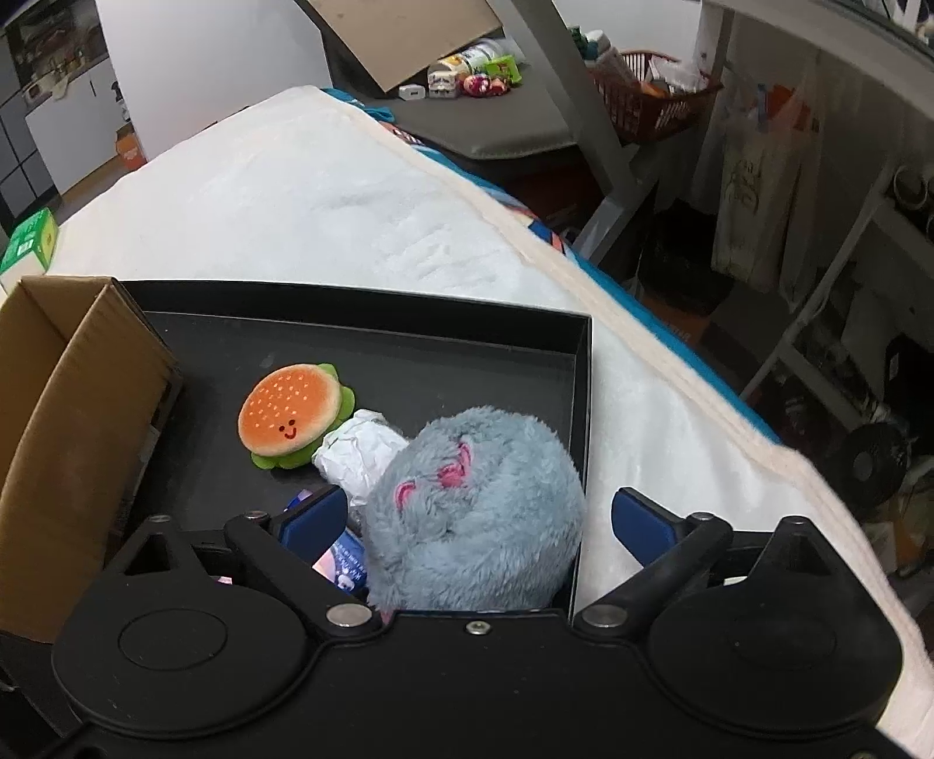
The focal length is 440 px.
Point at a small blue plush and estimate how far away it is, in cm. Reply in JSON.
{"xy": [474, 517], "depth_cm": 13.7}
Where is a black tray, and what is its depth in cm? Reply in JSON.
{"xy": [416, 359], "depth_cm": 24.8}
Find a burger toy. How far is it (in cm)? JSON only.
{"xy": [286, 414], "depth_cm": 19.7}
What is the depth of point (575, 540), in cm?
14.4
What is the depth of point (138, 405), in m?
0.187
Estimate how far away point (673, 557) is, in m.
0.070
